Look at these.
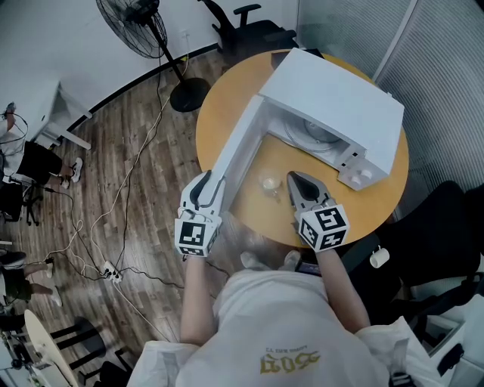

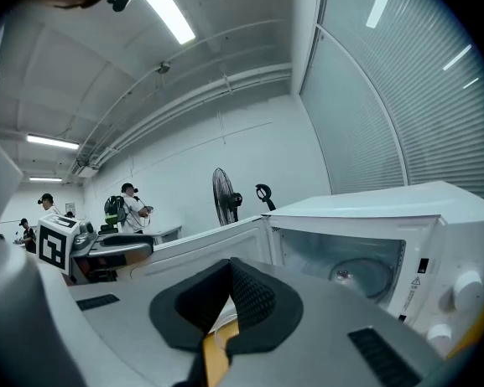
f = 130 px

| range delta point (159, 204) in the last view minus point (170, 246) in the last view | 7 ft |
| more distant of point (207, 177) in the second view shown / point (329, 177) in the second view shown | point (207, 177) in the second view shown |
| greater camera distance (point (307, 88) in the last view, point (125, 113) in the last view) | point (125, 113) in the last view |
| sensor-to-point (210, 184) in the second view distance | 7 ft |
